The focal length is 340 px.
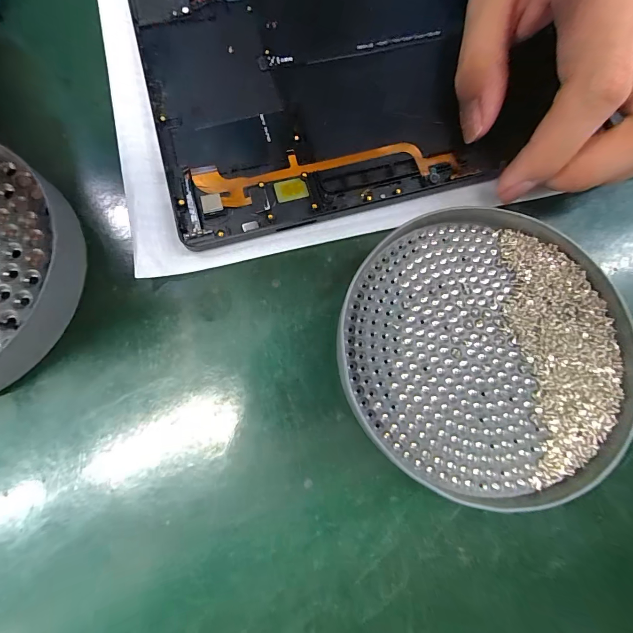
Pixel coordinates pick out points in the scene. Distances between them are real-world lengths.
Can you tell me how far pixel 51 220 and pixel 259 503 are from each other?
0.145 m

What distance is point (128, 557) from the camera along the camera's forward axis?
0.129 m

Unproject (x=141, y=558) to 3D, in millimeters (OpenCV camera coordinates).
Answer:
(-64, 88, 128)

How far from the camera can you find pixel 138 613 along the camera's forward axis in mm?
125

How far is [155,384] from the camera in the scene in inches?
5.56

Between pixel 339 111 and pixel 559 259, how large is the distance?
125mm

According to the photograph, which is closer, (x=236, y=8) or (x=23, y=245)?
(x=23, y=245)

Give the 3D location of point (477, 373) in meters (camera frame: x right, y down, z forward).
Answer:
(0.064, 0.022, 0.136)

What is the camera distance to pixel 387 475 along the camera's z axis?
0.134 metres

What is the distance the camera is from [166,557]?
5.06 inches

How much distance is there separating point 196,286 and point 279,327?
4.1 cm

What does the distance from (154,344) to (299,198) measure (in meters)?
0.091

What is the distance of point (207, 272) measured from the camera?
0.152m

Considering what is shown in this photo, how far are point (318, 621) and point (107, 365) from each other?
12.5 cm

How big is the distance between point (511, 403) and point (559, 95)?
118mm

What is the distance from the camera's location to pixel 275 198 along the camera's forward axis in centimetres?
15.8

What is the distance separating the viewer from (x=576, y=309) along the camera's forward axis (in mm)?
137

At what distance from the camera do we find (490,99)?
148 mm

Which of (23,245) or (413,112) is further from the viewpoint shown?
(413,112)

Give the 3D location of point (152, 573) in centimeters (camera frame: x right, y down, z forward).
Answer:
(-5.9, 9.3, 12.8)

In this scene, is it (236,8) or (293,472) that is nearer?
(293,472)
